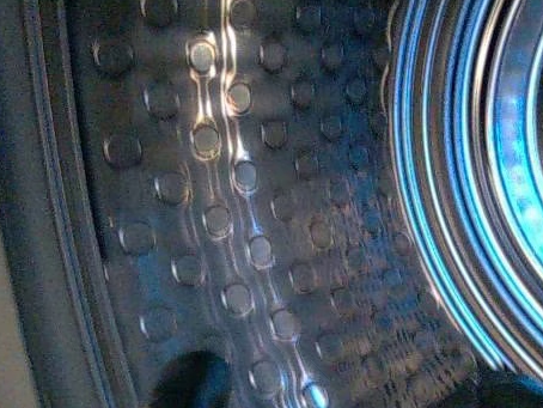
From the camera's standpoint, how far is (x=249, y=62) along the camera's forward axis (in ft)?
1.165

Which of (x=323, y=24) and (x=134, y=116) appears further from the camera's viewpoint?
(x=323, y=24)

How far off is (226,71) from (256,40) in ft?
0.113

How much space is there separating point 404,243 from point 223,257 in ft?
0.696

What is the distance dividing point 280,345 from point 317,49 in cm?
23.6

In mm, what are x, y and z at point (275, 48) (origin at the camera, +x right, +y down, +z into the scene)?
(3, -118, 368)

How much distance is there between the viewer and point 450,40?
42.8 cm

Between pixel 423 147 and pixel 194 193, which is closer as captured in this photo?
pixel 194 193

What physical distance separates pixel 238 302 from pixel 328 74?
0.682 feet

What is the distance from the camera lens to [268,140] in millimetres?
383

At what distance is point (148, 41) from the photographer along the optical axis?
0.287 m

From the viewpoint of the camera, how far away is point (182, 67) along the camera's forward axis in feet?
1.038

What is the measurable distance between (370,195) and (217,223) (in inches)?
7.10

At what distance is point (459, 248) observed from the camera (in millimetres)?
457

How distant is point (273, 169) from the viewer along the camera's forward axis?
0.387 meters

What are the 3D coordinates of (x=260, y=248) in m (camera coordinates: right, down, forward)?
(-0.008, 0.034, 0.365)

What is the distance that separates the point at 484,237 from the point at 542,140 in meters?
0.101

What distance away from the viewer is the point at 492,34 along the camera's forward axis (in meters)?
0.420

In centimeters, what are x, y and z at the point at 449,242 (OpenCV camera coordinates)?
(16.9, 3.7, 45.8)

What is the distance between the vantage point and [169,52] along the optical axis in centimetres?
30.4

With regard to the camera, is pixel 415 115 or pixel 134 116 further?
pixel 415 115
